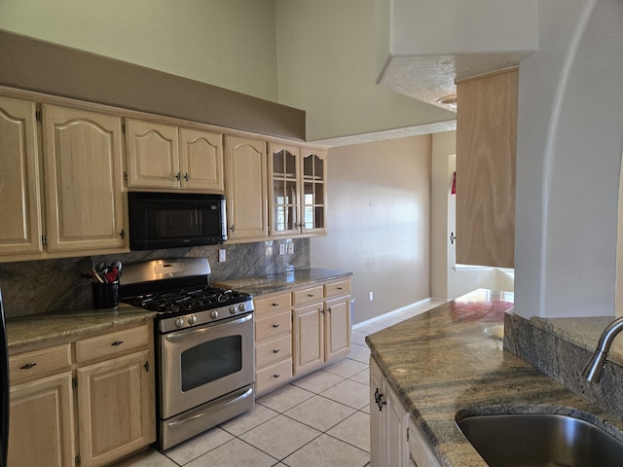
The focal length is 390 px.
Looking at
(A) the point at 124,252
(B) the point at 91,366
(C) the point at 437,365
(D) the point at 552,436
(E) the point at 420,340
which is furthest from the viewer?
(A) the point at 124,252

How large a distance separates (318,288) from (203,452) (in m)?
1.60

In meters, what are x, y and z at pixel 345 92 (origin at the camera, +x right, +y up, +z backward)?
(0.29, 1.21, -3.34)

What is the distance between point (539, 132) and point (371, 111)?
1.90 meters

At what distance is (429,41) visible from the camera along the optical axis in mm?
1389

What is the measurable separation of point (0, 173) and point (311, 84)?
2.49 metres

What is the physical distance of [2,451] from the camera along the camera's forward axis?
0.77m

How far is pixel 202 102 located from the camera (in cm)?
285

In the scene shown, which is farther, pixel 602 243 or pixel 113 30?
pixel 113 30

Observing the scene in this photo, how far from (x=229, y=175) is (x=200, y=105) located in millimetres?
569

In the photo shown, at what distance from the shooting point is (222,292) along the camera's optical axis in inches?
115

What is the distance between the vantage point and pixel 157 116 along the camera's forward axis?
8.60 ft

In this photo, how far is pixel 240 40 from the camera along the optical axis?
3.55m

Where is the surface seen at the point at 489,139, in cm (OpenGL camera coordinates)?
(74, 39, -162)

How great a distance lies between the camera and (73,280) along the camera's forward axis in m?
2.59

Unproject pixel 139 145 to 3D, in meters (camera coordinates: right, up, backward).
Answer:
(-1.14, 0.58, -2.57)

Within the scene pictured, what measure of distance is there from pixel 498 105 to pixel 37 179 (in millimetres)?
2379

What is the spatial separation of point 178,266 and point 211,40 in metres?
1.96

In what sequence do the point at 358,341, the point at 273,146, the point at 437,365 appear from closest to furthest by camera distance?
the point at 437,365 → the point at 273,146 → the point at 358,341

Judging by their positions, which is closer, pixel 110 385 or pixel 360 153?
pixel 110 385

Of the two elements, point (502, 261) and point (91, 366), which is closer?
point (502, 261)

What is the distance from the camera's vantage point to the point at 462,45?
1384mm

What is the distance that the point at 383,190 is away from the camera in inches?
209
